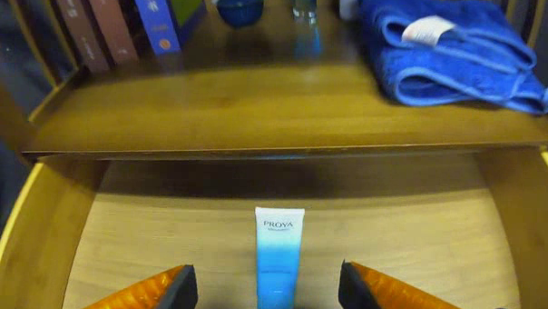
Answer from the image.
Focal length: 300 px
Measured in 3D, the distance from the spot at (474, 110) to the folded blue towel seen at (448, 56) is 5.6 cm.
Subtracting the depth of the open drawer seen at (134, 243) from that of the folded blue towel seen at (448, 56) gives -7.3 cm.
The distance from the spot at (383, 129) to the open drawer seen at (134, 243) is 26.3 cm.
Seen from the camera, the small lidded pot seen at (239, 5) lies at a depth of 35.6 cm.
